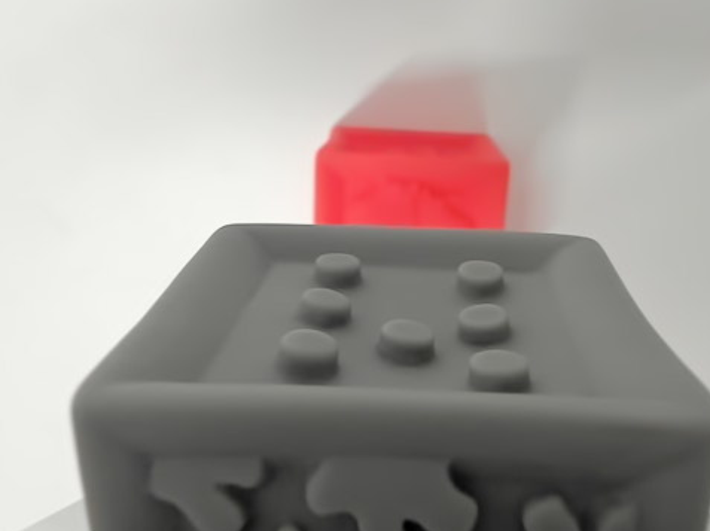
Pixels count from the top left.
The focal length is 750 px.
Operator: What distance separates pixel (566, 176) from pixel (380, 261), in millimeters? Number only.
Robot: 172
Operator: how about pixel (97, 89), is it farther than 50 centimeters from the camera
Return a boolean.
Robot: False
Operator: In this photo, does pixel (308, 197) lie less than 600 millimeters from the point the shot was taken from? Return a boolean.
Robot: True
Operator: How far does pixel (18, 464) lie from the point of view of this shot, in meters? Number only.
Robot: 0.31
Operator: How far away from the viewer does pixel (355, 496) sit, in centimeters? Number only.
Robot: 7
